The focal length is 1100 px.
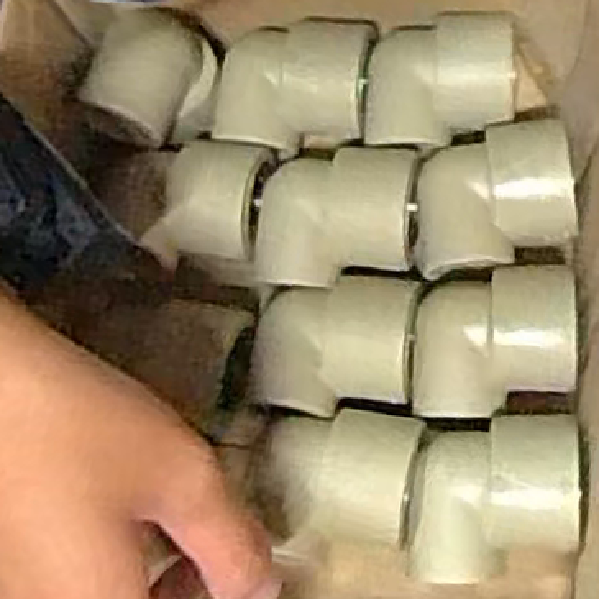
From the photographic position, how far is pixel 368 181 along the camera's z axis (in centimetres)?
38.6

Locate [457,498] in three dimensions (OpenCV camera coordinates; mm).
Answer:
(51, 64, 355)

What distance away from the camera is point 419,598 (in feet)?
1.279

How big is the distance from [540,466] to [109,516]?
139 millimetres

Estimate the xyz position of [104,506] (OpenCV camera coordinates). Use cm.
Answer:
(-4.7, 5.0, 28.5)

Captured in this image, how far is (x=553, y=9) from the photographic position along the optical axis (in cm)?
38.3

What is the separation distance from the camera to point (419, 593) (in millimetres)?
390

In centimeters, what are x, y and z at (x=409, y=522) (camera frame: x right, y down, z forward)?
(3.6, 7.2, 36.3)

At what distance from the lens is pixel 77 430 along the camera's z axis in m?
0.284

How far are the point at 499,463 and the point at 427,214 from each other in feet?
0.310

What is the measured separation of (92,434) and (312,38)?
18.4 centimetres

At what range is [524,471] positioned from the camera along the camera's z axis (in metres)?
0.351

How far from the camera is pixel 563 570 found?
0.380 m

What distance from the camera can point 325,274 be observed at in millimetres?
400

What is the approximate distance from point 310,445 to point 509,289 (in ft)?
0.279

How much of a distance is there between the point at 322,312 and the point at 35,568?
0.136 meters

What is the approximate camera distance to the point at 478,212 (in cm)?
38.6
